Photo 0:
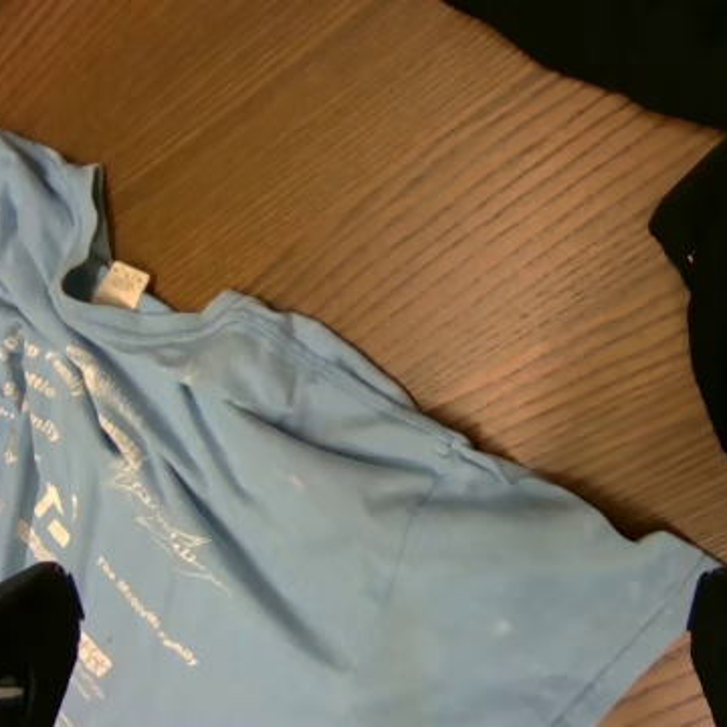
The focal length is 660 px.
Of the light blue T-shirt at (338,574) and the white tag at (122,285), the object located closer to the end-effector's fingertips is the light blue T-shirt.
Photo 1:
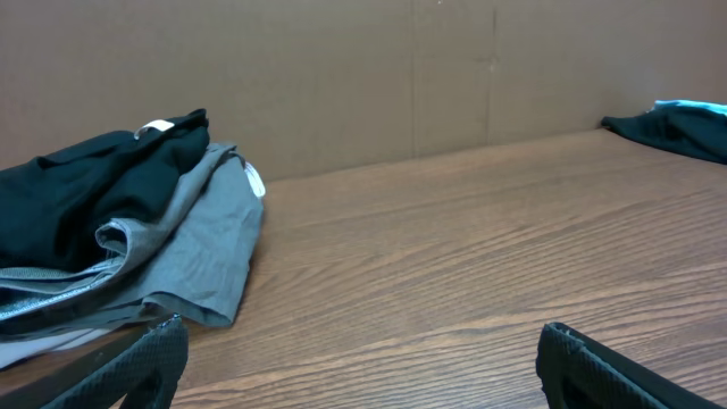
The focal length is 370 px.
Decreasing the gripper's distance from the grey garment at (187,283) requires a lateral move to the left.
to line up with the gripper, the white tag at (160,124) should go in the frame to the right.
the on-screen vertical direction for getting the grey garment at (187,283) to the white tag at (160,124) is up
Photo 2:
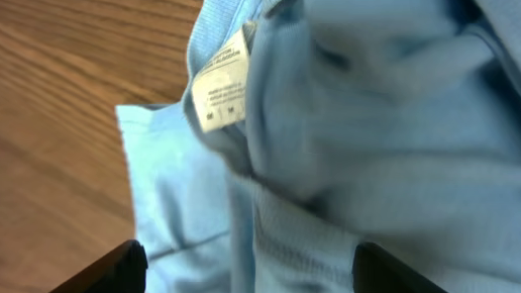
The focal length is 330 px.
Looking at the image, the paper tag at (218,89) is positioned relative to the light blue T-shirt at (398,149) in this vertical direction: up.
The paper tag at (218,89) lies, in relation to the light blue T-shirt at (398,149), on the left side of it in the image.
